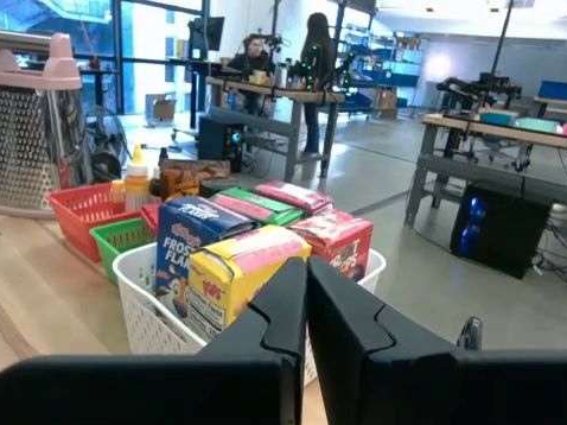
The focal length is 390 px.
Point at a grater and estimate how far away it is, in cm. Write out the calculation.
Pixel: (34, 158)
Edges: (32, 35), (36, 216)
Apparent size = √((36 - 32)² + (216 - 35)²) = 181 px
True size ≈ 25.0 cm
Distance from the camera = focal length · true size / apparent size = 390 · 25.0 / 181 = 53.9 cm
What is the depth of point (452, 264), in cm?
195.4
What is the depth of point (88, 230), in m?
0.42
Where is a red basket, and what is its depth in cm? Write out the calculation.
Pixel: (82, 202)
Edges: (65, 236), (109, 190)
Apparent size = √((109 - 65)² + (236 - 190)²) = 64 px
True size ≈ 8.4 cm
Distance from the camera = focal length · true size / apparent size = 390 · 8.4 / 64 = 51.2 cm
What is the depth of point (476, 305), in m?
1.62
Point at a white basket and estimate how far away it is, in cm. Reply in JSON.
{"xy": [161, 336], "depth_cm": 25.4}
